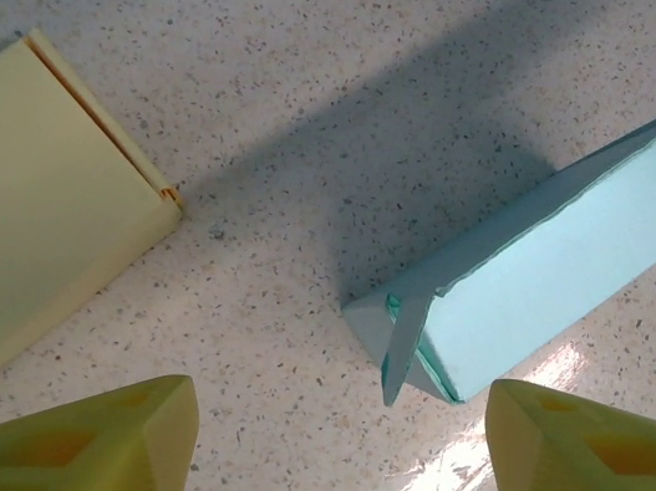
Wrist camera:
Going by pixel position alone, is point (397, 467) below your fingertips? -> yes
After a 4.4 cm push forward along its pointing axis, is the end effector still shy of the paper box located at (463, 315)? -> yes
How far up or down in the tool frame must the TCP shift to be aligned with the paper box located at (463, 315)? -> down 2.7 cm
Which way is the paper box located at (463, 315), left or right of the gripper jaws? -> right
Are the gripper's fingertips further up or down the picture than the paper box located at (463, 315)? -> down
